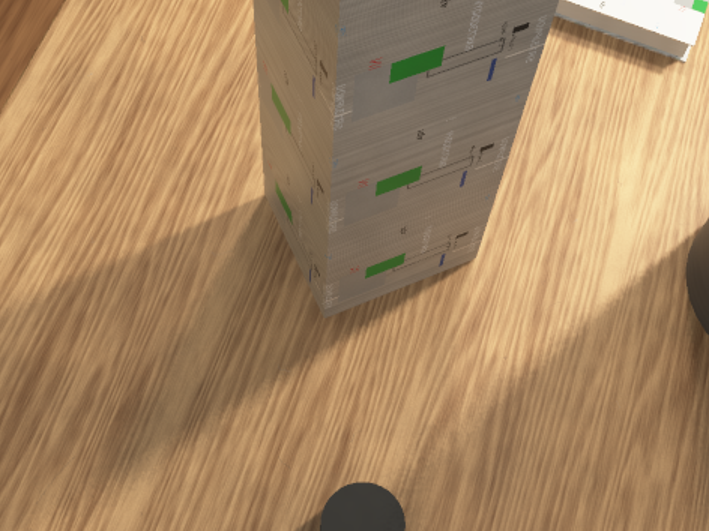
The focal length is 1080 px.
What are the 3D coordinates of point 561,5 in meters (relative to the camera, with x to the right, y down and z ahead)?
(0.098, -0.124, 0.512)

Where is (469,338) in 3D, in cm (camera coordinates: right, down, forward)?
(4.7, 3.0, 44.1)

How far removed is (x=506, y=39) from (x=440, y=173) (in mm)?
68

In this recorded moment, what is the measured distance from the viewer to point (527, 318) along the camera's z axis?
0.446 meters

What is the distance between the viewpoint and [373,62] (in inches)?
11.64

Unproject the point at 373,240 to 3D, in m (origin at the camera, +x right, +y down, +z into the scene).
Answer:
(0.007, -0.009, 0.396)

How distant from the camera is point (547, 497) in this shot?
0.413 meters

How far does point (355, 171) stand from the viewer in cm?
34.5

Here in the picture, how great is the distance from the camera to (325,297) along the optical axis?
1.389 feet

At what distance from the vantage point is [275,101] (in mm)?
377

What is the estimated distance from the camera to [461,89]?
1.079 feet

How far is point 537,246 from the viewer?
1.513 ft

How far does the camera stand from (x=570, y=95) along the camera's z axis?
497 mm
